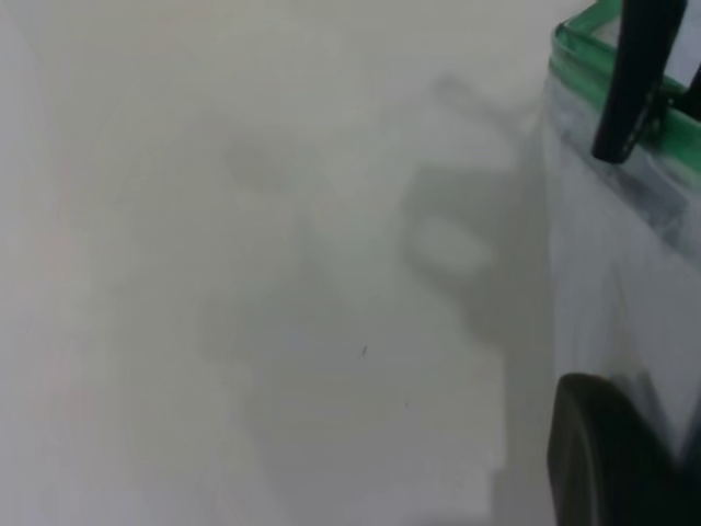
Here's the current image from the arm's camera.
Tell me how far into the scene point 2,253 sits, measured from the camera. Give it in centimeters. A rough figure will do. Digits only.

36

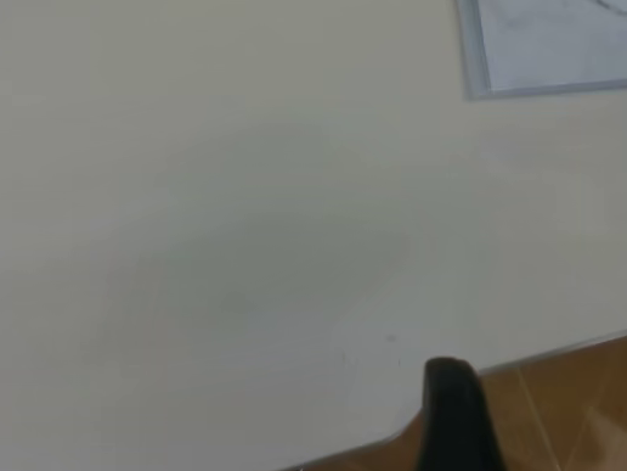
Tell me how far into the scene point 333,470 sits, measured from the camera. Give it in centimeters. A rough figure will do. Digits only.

121

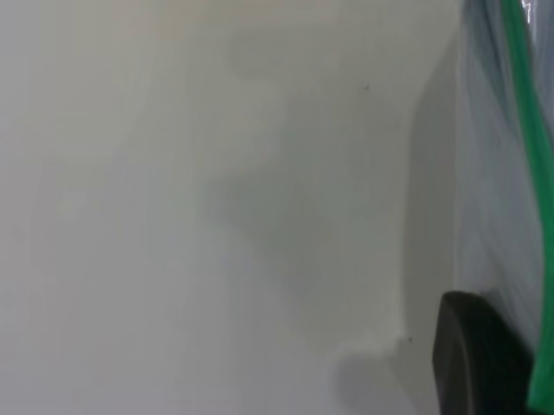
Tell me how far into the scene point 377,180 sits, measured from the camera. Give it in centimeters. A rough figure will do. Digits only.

30

